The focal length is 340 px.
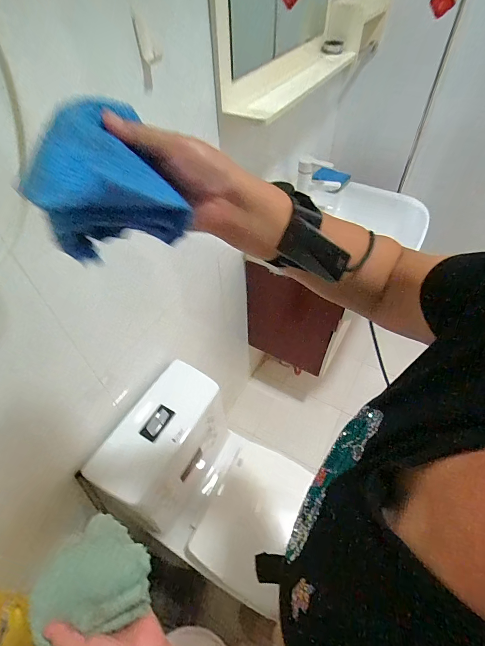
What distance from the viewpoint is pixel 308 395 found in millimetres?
1748

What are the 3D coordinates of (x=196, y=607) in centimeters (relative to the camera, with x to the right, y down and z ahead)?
(-15.1, 93.0, 109.7)

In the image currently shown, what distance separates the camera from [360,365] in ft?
5.68

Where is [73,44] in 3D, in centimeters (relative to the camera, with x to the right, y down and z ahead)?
(-40.0, -66.0, 79.6)

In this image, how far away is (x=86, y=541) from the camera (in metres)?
0.40

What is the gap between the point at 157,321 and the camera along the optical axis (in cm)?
158.8

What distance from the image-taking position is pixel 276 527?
92.1cm

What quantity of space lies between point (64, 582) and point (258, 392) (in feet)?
4.57

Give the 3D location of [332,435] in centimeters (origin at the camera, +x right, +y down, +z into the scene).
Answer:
(45.1, 56.2, 168.2)

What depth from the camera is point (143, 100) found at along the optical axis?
0.78 metres

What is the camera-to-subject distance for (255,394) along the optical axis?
1725 millimetres

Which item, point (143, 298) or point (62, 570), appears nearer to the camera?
point (62, 570)

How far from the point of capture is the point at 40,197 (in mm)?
253

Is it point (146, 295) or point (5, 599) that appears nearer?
point (5, 599)

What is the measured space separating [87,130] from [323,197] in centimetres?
119.5

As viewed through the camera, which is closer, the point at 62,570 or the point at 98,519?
the point at 62,570

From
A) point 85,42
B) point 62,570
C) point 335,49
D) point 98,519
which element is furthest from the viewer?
point 335,49

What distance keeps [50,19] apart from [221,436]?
1137 mm

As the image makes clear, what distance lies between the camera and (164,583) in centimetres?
111.6

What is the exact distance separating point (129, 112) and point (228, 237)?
126 mm

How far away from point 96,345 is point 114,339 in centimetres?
8.4

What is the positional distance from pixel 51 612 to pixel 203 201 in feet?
1.46

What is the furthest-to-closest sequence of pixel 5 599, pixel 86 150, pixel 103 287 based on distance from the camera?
1. pixel 103 287
2. pixel 5 599
3. pixel 86 150
